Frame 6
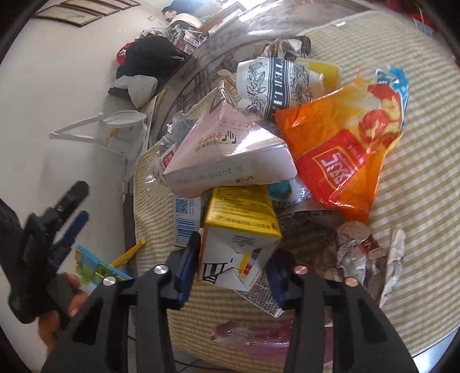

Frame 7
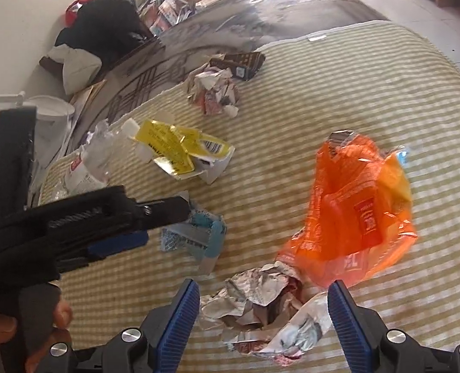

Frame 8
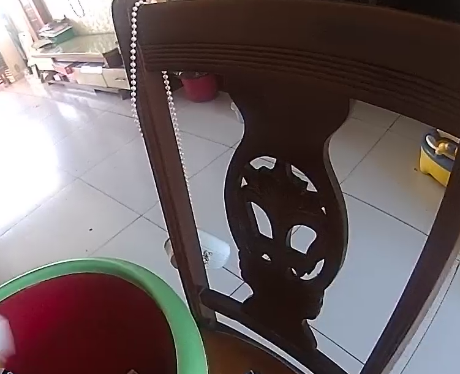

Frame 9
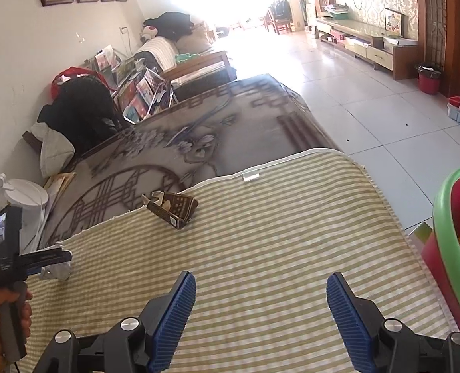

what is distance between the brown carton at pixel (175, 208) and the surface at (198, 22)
~352.5 centimeters

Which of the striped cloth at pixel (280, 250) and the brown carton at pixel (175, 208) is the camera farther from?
the brown carton

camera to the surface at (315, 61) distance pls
~257.1 centimeters

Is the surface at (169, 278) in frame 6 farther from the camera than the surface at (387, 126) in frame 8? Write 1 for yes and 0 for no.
0

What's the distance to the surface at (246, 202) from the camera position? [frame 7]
~23.6 centimeters

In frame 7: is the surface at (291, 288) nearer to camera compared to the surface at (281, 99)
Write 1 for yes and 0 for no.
1

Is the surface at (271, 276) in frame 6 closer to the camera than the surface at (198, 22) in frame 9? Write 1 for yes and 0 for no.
1

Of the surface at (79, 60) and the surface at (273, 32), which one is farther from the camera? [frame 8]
the surface at (79, 60)

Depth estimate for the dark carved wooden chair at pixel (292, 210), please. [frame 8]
~41.2 centimeters

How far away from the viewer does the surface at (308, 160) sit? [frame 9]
~34.8 centimeters

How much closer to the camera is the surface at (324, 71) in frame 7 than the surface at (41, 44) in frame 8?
305.9 centimeters

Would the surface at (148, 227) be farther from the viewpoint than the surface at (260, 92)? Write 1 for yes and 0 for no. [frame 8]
1

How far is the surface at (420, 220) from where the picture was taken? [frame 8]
~134.9 centimeters

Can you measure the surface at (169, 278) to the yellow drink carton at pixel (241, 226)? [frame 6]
~4.4 centimeters

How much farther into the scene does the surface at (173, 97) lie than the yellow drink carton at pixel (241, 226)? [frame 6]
~43.2 centimeters

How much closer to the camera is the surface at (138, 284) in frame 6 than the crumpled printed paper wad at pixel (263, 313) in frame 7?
8.2 centimeters

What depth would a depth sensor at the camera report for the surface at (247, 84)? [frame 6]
~15.6 centimeters

